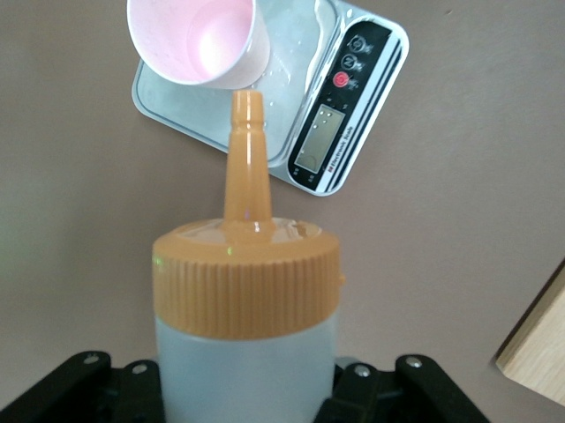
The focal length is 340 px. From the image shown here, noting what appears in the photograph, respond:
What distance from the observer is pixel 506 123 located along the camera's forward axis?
277 mm

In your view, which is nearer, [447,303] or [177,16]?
[177,16]

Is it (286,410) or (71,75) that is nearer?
(286,410)

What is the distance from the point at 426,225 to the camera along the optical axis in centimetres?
30.4

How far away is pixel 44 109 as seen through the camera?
35.3 centimetres

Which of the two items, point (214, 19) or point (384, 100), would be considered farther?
point (384, 100)

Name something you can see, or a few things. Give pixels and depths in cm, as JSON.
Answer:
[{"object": "small pale pink plastic cup", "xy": [195, 40], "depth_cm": 25.1}, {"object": "ribbed orange nozzle cap", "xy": [245, 291], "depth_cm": 7.7}]

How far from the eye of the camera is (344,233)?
1.049 ft

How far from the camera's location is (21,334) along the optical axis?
0.420 meters

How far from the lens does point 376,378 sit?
0.350ft

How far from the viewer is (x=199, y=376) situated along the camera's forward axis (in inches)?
3.31

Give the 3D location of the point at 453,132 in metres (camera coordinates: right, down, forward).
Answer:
(0.142, -0.068, 0.286)

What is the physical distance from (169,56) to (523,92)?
27.1cm

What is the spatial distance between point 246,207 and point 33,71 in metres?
0.377

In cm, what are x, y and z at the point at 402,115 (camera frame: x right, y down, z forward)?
(10.0, -8.3, 29.1)

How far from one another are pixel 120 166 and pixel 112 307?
0.162 metres

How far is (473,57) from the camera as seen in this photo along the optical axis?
0.272 m

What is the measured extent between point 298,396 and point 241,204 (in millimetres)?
55
